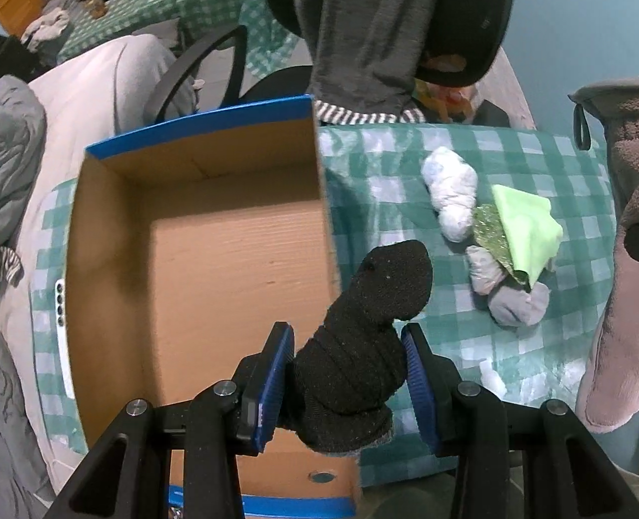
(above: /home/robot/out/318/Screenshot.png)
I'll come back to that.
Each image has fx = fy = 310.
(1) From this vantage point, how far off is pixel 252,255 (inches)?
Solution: about 11.9 inches
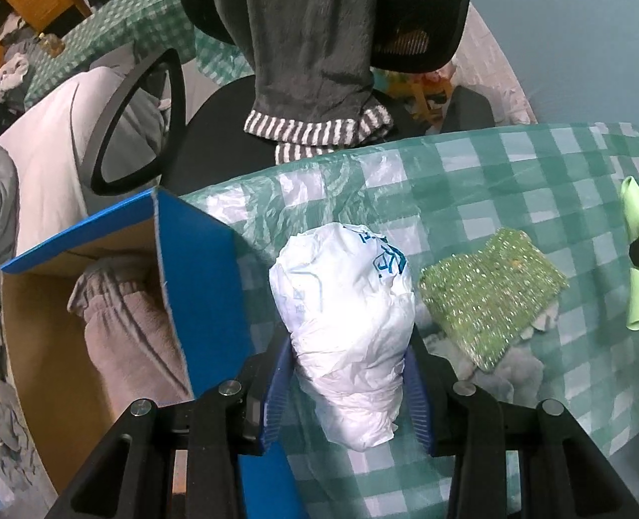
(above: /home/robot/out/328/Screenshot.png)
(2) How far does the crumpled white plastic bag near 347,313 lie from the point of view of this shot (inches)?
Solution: about 3.7 inches
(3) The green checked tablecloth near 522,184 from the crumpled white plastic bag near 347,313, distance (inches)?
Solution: about 9.4 inches
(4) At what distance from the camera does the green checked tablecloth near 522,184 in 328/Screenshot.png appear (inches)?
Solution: about 9.1 inches
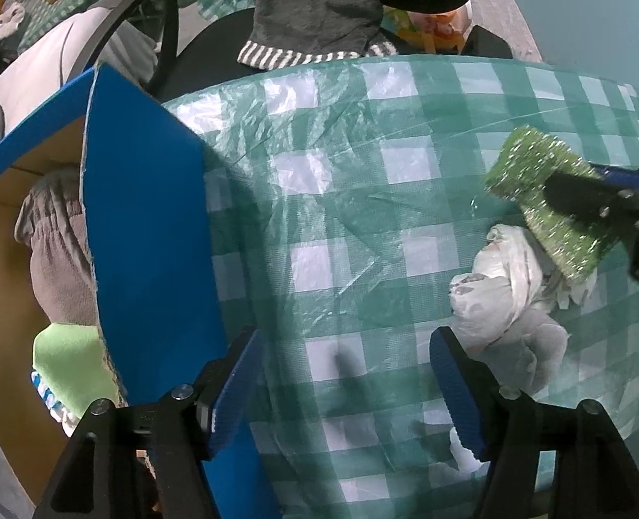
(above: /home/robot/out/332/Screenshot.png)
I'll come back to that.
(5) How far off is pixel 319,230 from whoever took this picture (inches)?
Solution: about 7.5 inches
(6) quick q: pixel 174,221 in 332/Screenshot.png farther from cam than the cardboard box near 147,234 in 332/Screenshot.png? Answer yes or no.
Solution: yes
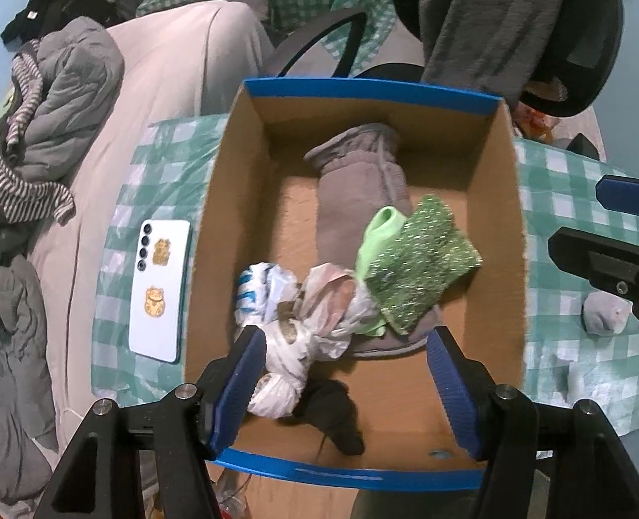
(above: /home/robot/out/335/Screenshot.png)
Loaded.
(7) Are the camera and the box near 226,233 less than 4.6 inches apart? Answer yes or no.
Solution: no
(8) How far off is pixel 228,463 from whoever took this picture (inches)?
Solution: about 6.8 inches
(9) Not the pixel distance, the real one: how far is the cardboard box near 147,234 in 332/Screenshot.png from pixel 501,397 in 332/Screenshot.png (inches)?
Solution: about 5.8 inches
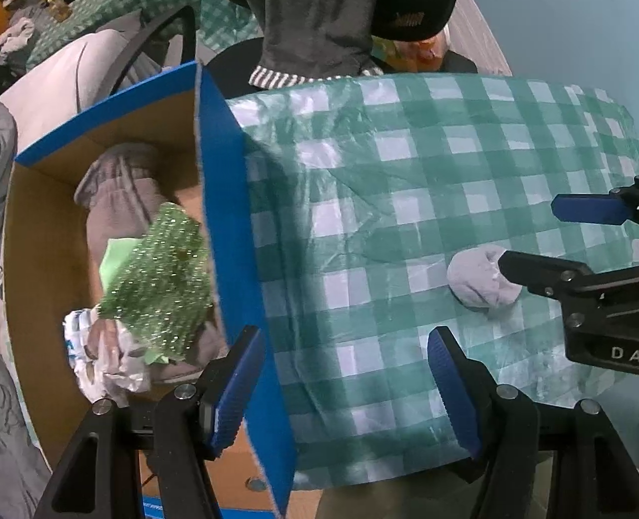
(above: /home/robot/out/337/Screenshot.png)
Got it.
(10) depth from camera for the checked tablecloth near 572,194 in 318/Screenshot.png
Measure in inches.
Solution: about 11.6 inches
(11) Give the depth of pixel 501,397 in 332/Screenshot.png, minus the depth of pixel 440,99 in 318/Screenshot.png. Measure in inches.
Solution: -27.7 inches
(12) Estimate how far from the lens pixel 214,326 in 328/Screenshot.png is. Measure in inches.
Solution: about 7.0 inches
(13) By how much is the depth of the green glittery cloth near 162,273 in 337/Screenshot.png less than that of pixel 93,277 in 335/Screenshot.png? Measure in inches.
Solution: 16.8 inches
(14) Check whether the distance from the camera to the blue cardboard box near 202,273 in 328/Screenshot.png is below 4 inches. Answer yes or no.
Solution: no
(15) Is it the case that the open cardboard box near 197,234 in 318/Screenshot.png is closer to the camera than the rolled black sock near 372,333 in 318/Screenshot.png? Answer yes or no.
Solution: no
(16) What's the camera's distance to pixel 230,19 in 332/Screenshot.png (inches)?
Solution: about 16.9 inches
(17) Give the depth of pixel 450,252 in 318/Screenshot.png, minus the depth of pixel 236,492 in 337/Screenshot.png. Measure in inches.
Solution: 4.6 inches
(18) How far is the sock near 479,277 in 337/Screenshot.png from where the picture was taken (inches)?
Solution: about 8.1 inches
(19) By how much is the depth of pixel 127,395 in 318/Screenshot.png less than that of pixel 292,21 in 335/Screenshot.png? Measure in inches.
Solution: 36.1 inches
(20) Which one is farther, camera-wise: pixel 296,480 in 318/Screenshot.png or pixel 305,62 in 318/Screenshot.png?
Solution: pixel 305,62 in 318/Screenshot.png
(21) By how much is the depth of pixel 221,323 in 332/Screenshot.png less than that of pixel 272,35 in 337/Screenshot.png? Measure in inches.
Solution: 11.1 inches
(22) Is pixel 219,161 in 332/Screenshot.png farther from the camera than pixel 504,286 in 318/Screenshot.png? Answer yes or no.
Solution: no
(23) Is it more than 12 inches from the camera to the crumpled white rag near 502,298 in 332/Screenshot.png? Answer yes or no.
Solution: no
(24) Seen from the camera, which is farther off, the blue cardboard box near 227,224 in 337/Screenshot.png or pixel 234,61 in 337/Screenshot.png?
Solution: pixel 234,61 in 337/Screenshot.png
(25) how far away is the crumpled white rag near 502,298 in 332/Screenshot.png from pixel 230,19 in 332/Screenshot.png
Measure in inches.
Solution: about 24.2 inches
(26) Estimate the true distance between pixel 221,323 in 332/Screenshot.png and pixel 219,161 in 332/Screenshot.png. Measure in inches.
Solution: about 4.3 inches
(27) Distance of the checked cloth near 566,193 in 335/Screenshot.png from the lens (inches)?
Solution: about 11.1 inches
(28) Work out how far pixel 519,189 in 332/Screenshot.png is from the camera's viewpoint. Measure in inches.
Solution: about 4.9 inches
